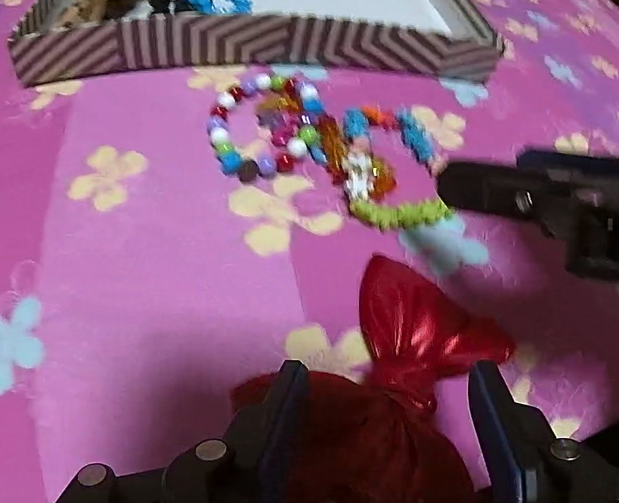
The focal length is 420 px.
**Tell me the distance between the camera and pixel (50, 358).**
14.1 cm, roughly.

**Give the pixel coordinates of the pink cloth.**
(51, 249)

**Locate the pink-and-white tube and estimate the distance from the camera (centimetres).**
This photo doesn't show any pink-and-white tube.

**Give me the range from the camera to pixel (527, 186).**
Maybe 11.3 cm.

